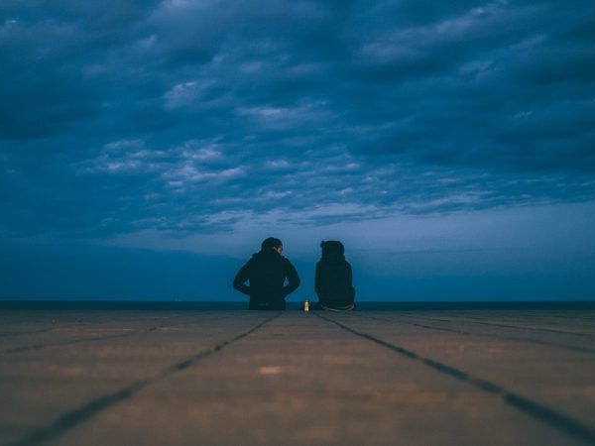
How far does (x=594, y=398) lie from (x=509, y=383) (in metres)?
0.30

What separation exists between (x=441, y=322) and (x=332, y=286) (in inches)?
190

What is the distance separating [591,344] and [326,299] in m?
7.31

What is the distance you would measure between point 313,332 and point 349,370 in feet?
7.01

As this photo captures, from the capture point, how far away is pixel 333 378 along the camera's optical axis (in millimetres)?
2061

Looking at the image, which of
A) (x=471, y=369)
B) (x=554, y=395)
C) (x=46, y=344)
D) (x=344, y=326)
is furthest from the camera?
(x=344, y=326)

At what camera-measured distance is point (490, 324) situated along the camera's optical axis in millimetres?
5364

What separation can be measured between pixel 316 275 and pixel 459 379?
8580 mm

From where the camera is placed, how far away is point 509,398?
5.43 feet

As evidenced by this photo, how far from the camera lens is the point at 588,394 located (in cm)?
171

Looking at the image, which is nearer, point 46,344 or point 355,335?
point 46,344

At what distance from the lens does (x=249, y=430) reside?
1309mm

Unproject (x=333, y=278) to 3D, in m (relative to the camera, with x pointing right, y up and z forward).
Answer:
(0.64, -0.97, 10.52)

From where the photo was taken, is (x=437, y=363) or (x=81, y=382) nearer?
(x=81, y=382)

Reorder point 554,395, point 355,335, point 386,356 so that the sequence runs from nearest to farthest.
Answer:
point 554,395 < point 386,356 < point 355,335

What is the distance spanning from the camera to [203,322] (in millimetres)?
5875

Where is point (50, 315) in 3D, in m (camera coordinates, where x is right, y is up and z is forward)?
(-3.13, -1.17, 7.60)

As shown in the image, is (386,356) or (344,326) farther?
(344,326)

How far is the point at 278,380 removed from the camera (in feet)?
6.63

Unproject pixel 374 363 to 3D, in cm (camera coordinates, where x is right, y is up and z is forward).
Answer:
(32, -58, 247)

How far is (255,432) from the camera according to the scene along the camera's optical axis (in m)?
1.29

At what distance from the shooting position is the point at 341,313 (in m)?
9.00

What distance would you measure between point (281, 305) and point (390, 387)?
28.5 ft
